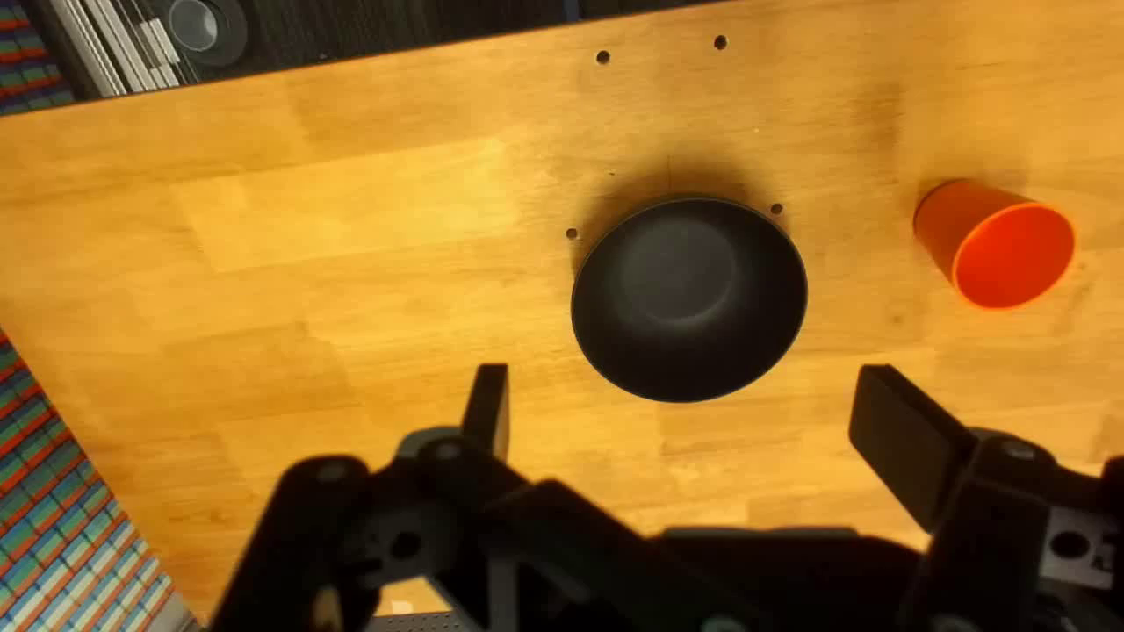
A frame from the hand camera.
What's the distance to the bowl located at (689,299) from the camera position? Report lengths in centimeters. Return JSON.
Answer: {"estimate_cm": 54.1}
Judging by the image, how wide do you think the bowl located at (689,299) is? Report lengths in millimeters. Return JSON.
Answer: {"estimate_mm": 172}
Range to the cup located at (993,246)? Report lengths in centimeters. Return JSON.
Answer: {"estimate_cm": 48.6}
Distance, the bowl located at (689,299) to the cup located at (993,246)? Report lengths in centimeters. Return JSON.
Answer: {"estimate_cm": 22.8}
